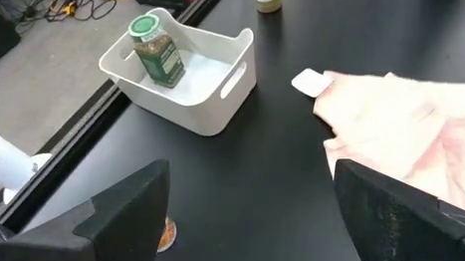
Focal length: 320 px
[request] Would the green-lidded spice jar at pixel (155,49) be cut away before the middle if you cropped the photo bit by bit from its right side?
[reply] no
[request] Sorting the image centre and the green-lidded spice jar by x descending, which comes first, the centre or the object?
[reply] the centre
